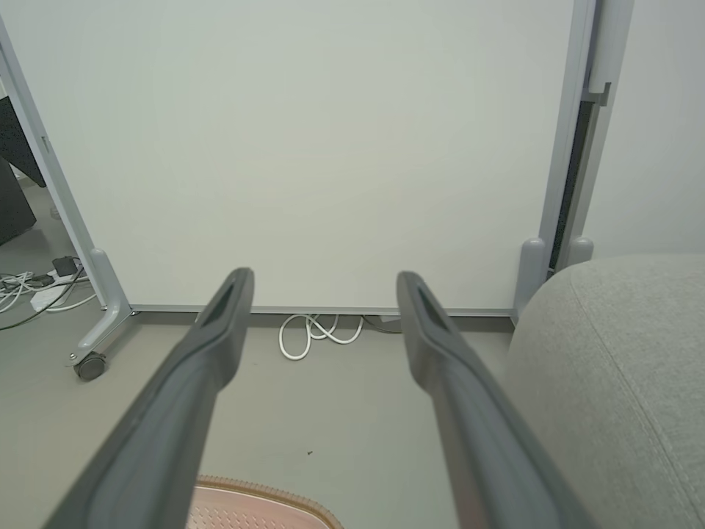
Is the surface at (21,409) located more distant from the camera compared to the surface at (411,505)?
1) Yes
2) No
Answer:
1
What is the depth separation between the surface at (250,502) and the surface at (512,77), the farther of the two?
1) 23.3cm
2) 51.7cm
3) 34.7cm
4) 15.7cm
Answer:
4
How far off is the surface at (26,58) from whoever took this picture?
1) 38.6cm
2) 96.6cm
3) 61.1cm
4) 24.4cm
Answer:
3
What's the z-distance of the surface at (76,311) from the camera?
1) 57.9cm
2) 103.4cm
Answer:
2
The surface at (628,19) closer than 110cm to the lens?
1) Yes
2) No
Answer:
1
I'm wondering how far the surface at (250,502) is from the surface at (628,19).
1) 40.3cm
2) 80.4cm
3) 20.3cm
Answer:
2
